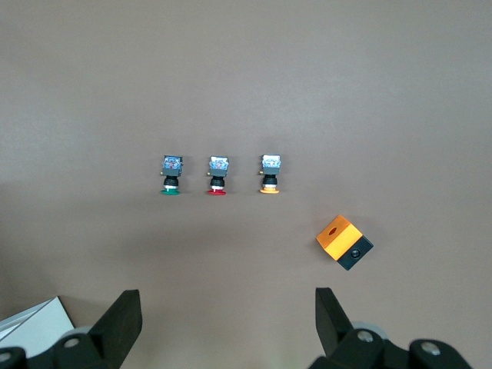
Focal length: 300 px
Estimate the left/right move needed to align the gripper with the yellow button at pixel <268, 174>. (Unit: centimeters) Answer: 5.7 to the right
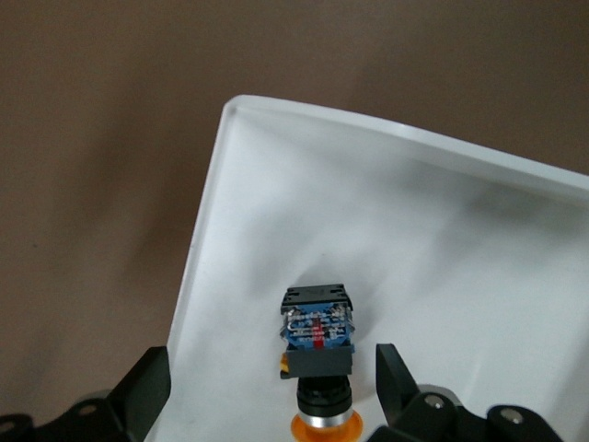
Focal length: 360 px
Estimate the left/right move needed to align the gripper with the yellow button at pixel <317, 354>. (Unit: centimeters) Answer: 2.3 to the right
